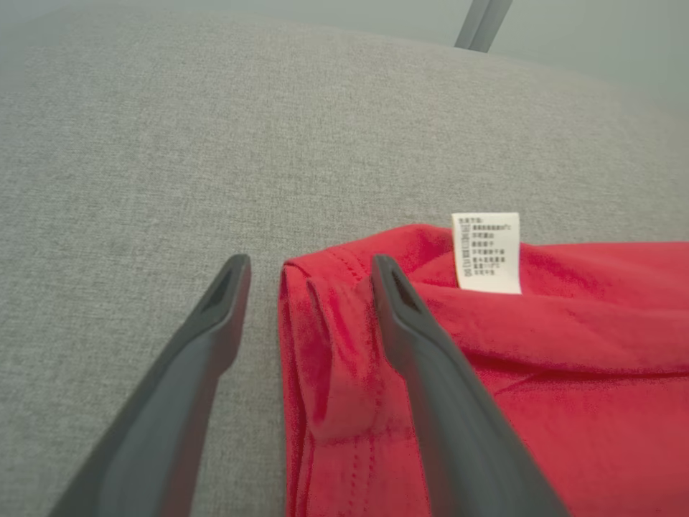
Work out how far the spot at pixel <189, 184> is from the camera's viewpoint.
~6.4 inches
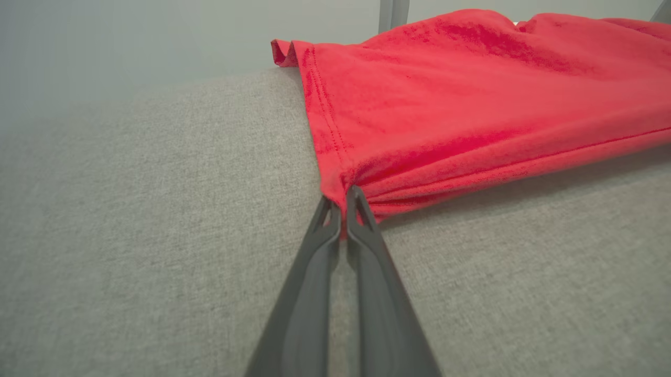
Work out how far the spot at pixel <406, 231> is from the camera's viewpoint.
~4.7 inches
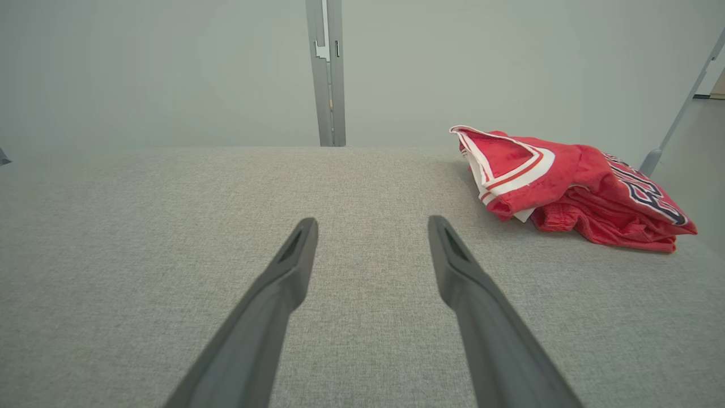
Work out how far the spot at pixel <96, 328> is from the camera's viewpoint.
~7.6 inches
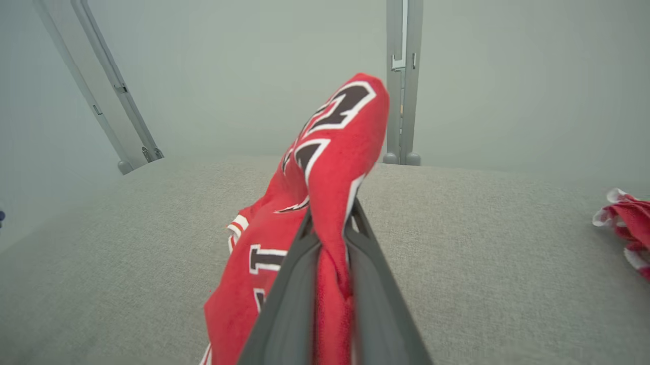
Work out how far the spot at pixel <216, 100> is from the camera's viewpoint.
~33.1 inches
